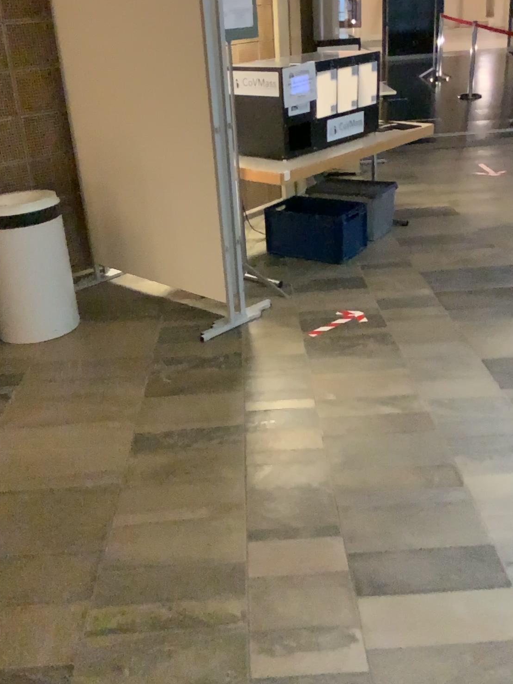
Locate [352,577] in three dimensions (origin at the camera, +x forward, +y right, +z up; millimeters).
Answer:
(2186, 281, -685)

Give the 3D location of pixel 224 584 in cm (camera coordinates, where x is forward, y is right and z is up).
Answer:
(220, -9, -71)

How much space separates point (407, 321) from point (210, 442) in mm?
1422

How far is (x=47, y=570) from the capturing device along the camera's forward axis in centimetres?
231

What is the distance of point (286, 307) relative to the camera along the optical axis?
4128 mm

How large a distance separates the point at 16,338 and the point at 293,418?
1660 millimetres

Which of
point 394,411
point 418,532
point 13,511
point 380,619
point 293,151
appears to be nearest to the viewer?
point 380,619

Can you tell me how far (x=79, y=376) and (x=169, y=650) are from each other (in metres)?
1.76

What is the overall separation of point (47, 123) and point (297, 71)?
1529 millimetres

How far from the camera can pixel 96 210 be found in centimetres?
444

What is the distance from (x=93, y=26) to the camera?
150 inches

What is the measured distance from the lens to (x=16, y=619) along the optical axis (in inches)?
84.0

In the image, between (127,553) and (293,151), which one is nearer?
(127,553)

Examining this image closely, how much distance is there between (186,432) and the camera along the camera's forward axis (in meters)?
3.00

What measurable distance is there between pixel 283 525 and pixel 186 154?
80.5 inches

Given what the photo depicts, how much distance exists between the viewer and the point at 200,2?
130 inches

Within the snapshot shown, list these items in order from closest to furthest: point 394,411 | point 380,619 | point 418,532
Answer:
point 380,619, point 418,532, point 394,411

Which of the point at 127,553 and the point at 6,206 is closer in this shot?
the point at 127,553

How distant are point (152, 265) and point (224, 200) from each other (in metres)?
0.77

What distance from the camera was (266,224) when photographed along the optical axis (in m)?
4.93

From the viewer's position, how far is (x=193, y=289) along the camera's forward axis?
4.06 meters

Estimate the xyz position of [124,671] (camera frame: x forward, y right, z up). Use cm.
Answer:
(194, -34, -84)

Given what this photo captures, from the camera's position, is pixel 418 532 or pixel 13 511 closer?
pixel 418 532
